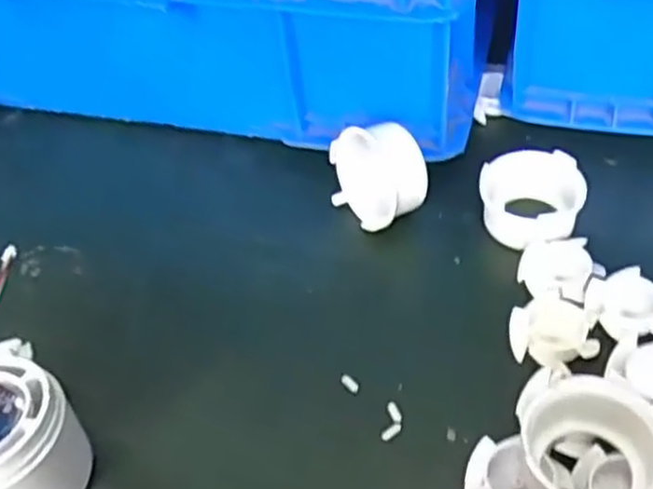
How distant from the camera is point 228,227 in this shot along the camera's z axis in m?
0.418

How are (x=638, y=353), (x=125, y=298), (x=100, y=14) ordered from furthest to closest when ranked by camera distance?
(x=100, y=14), (x=125, y=298), (x=638, y=353)

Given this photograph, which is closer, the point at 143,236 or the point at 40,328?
the point at 40,328

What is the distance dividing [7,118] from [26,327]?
0.615 ft

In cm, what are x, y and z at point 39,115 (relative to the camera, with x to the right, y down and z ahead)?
(-18.7, -8.4, 51.2)

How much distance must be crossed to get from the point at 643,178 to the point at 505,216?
0.313ft

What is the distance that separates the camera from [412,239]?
1.323 feet

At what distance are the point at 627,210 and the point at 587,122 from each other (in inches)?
2.44

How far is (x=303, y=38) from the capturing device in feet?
1.306

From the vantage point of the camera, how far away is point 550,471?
11.18 inches

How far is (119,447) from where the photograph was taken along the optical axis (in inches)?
12.85

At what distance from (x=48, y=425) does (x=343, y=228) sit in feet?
0.605

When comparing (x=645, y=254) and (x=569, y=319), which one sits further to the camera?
(x=645, y=254)

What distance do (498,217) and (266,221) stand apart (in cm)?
12.9

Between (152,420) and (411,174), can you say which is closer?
(152,420)

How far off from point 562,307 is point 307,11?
0.646 feet

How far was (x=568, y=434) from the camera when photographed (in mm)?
295

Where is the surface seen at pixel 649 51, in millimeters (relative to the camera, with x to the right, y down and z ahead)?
(180, -108, 398)

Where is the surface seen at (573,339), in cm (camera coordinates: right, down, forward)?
(11.4, 4.4, 33.1)

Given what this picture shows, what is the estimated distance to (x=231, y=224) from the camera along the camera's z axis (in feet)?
1.376

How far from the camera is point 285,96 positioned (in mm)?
429

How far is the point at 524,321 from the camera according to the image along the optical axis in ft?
1.106

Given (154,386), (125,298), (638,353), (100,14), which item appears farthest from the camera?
(100,14)
